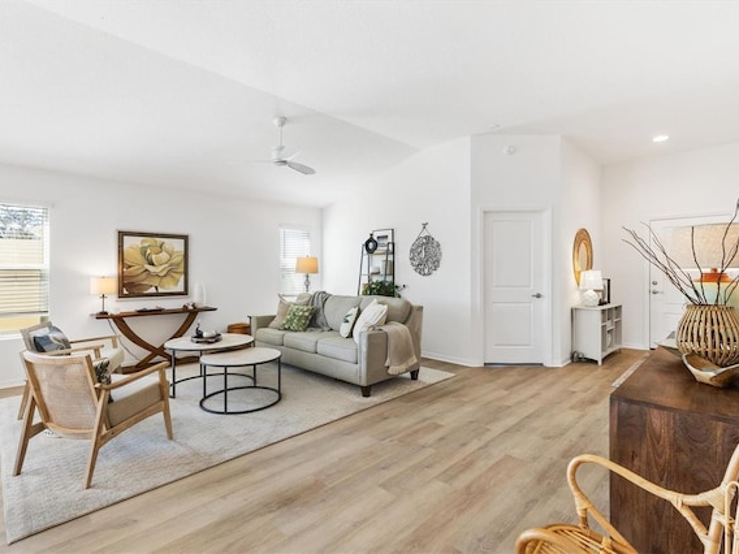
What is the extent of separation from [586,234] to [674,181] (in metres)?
1.44

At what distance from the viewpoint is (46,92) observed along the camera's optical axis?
3.05 m

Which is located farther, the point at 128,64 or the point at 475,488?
the point at 128,64

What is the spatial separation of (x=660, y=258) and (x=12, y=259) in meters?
8.45

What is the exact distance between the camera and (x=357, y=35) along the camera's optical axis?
2708 mm

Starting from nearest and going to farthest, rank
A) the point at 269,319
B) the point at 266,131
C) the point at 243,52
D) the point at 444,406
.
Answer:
the point at 243,52
the point at 444,406
the point at 266,131
the point at 269,319

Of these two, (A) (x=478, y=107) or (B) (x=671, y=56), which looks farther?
(A) (x=478, y=107)

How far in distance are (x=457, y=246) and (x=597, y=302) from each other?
207 cm

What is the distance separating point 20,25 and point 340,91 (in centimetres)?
229

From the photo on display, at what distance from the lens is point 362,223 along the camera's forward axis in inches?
253

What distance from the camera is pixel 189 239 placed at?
5.52 metres

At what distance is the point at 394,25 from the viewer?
2.61 metres

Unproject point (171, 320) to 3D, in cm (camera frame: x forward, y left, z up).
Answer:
(527, 276, -61)

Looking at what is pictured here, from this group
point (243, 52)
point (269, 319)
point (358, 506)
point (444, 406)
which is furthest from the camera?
point (269, 319)

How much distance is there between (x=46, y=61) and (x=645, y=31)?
14.0 feet

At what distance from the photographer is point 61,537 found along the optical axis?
5.76 ft

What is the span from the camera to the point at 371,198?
627 centimetres

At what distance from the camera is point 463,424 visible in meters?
3.11

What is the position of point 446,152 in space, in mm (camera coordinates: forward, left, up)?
(5196, -1029, 1662)

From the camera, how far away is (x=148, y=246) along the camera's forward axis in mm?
5115

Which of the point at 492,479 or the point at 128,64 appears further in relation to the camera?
the point at 128,64

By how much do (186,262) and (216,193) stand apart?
1138 millimetres

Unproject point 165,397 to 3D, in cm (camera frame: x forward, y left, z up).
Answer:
(272, 146, -86)
